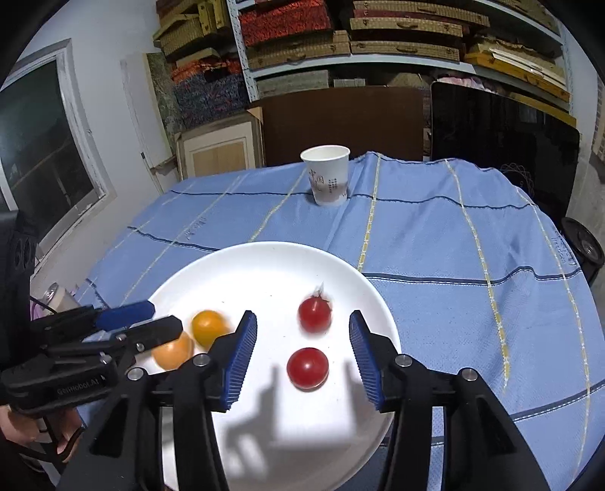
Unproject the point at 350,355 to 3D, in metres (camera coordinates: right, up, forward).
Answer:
(0.037, -0.078, 0.173)

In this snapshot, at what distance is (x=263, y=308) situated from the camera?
0.23m

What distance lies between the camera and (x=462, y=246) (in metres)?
0.25

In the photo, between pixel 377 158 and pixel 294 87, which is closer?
pixel 377 158

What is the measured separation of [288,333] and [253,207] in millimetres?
262

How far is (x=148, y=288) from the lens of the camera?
0.29m

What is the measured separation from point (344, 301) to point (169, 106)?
5.569 ft

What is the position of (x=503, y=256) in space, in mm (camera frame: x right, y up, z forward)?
(254, 2, 216)

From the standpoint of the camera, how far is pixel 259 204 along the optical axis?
404 mm

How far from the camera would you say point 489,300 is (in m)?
0.18

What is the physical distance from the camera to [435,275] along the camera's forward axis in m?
0.23

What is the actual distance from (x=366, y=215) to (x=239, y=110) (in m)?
1.25

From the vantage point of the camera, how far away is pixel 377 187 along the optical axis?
37.6 cm

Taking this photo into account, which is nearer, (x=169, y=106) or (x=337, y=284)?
(x=337, y=284)

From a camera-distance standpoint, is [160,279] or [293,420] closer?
[293,420]

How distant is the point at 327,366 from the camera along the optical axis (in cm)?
15.5

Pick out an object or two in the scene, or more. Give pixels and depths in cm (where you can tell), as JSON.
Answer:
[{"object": "can", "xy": [57, 297]}, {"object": "light blue cloth", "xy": [435, 242], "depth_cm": 26.1}, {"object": "paper cup", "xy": [327, 175], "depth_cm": 31.6}]

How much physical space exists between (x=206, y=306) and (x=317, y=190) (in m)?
0.23
